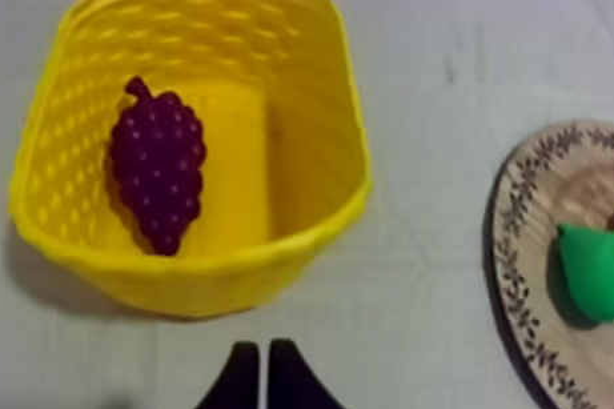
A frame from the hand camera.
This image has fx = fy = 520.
If the robot picked up the pear, it would carry it to the basket @ column 203, row 287 by moving it to the left in the frame.
As the camera sees it, getting the pear @ column 602, row 271 to the grapes @ column 157, row 160 takes a move of 0.307m left, 0.074m up and 0.038m forward.
Looking at the image, the grapes is positioned relative to the basket @ column 203, row 287 in this vertical direction: up.
